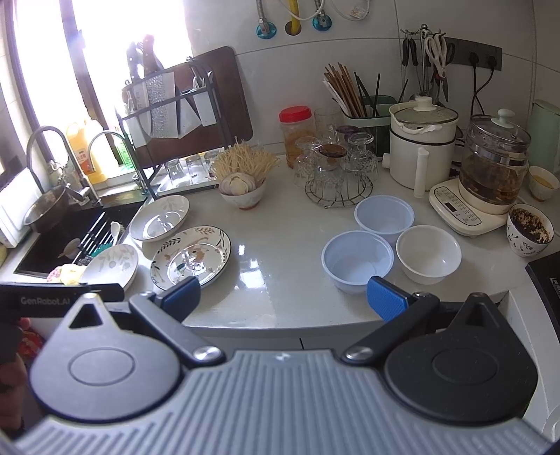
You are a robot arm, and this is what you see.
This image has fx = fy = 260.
What's the z-distance of the white ceramic bowl located at [429, 253] from the camera (cm)? A rough figure will do. It's about 42 cm away.
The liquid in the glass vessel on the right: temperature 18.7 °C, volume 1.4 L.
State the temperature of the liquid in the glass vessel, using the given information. 18.7 °C
Tell me the distance from the viewpoint to point [326, 323]. In cm, please. A rough figure will do. Approximately 37 cm.
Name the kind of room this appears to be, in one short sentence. It appears to be a kitchen.
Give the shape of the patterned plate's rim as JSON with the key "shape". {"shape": "round"}
depth of point [326, 36]
In cm, please. A rough figure will do. 59 cm, roughly.
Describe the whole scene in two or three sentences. A pale counter runs under a bright window, with a dark sink on the left and a group of three bowls toward the right. Along the back wall are glassware on a wire rack, a container of wooden utensils, a lidded white pot and a glass vessel with dark liquid. The dark parts of a gripper fill the bottom of the view.
Where along the depth axis is point [288, 133], counting from the camera (cm)? A rough figure will do. Somewhere near 70 cm.
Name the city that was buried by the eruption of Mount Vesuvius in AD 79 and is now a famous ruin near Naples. The city was Pompeii.
